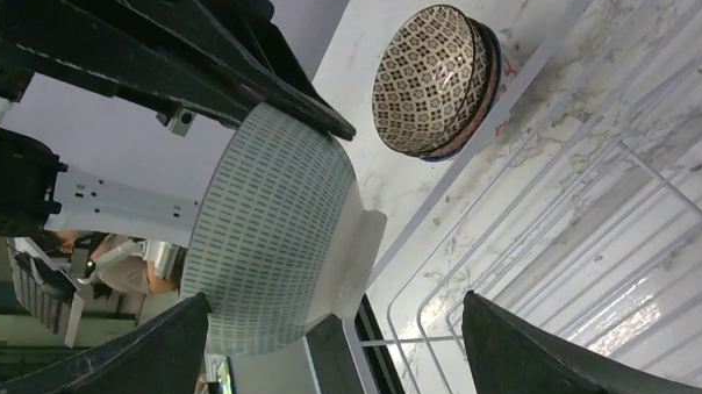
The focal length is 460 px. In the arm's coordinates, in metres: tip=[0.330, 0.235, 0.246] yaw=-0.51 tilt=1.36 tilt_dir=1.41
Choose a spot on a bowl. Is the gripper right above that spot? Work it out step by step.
Bowl: pixel (284, 250)
Spot straight below the gripper: (665, 338)
Error right in the image ≈ -0.012 m
Error up in the image ≈ 0.020 m
Image right, in the arm's axes = (cos(yaw), sin(yaw)) = (cos(-0.51), sin(-0.51)) = (0.873, -0.488)
Image up, in the arm's axes = (-sin(yaw), cos(yaw)) = (0.488, 0.873)
Move = error right · image right + error up · image up = -0.012 · (0.873, -0.488) + 0.020 · (0.488, 0.873) = (-0.001, 0.023) m
Target = tip + move = (0.330, 0.235) + (-0.001, 0.023) = (0.329, 0.258) m
Distance to move = √((-0.001)² + 0.023²) = 0.023 m
Lined up (within 0.02 m)? 0.023 ≥ 0.02, so no
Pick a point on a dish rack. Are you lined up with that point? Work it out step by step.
Dish rack: pixel (578, 227)
Spot straight below the gripper: (665, 338)
Error right in the image ≈ -0.041 m
Error up in the image ≈ 0.082 m
Image right, in the arm's axes = (cos(yaw), sin(yaw)) = (cos(-0.51), sin(-0.51)) = (0.873, -0.488)
Image up, in the arm's axes = (-sin(yaw), cos(yaw)) = (0.488, 0.873)
Move = error right · image right + error up · image up = -0.041 · (0.873, -0.488) + 0.082 · (0.488, 0.873) = (0.004, 0.092) m
Target = tip + move = (0.330, 0.235) + (0.004, 0.092) = (0.334, 0.327) m
Distance to move = √(0.004² + 0.092²) = 0.092 m
Lined up (within 0.02 m)? 0.092 ≥ 0.02, so no
